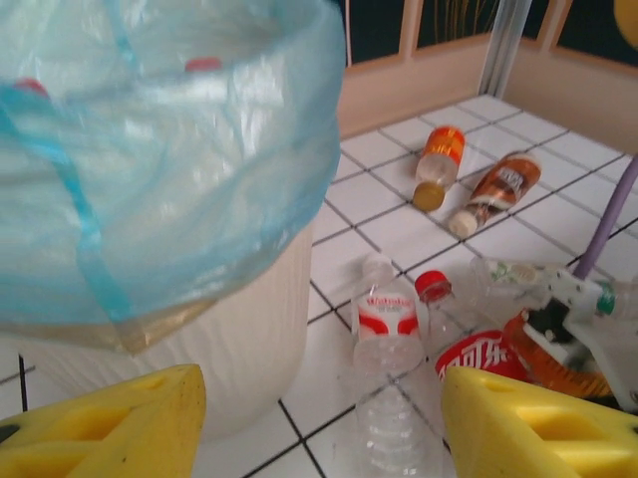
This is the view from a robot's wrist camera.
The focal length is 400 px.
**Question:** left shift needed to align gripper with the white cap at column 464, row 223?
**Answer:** no

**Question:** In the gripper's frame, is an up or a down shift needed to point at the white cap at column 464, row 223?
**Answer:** down

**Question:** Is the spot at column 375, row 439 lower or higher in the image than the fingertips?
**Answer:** lower

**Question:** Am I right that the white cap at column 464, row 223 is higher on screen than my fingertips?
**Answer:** yes

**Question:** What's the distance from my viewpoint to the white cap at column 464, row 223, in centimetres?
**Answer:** 49.4 centimeters

